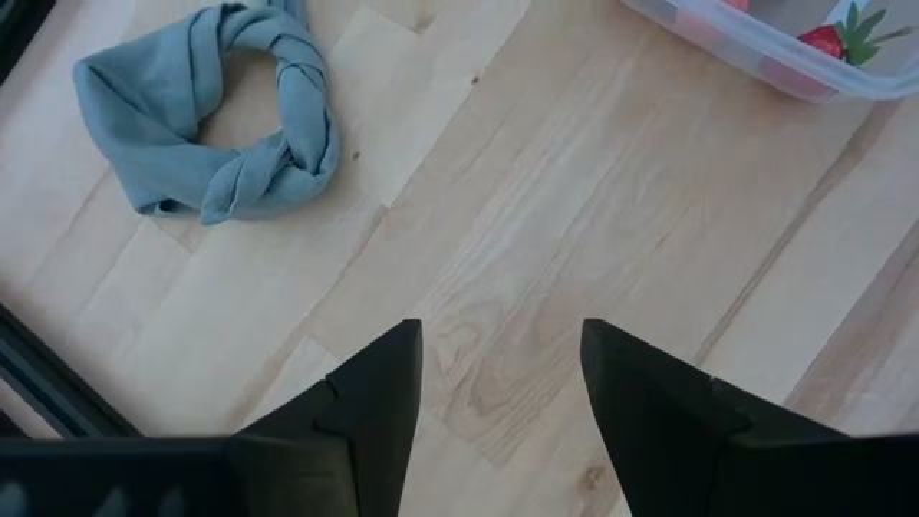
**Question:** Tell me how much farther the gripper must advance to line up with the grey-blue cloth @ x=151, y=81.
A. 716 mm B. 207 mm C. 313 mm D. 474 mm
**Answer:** B. 207 mm

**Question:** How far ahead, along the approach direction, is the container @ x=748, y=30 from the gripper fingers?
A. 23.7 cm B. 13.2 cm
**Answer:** B. 13.2 cm

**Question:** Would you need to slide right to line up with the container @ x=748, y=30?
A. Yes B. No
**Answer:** A. Yes

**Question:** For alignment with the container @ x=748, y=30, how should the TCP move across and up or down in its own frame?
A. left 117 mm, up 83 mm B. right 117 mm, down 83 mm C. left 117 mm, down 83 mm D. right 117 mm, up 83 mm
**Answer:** D. right 117 mm, up 83 mm

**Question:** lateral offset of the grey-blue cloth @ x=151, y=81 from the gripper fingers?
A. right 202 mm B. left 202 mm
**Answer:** B. left 202 mm

